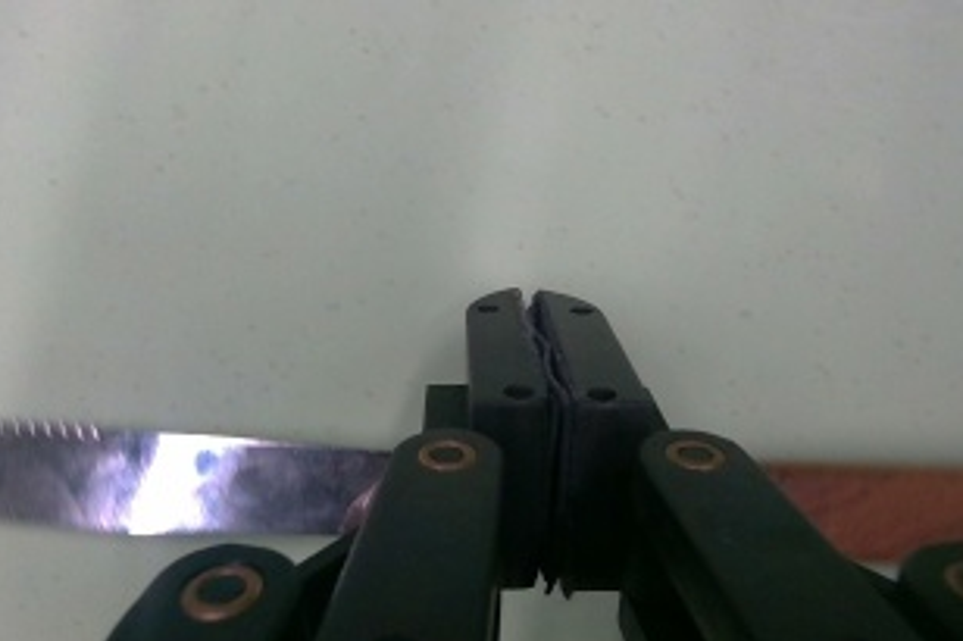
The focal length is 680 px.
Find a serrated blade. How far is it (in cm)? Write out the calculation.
Position in the image: (114, 476)
Edges: (98, 533), (105, 430)
Apparent size = sqrt((105 - 98)^2 + (533 - 430)^2) = 103 px
Real size: about 1.6 cm
Distance = focal length * real size / apparent size = 680 * 1.6 / 103 = 10.6 cm
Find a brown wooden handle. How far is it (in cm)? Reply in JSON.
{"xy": [945, 508], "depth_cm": 10.2}
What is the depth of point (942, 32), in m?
0.117
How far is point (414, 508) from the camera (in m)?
0.065
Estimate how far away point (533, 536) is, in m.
0.080
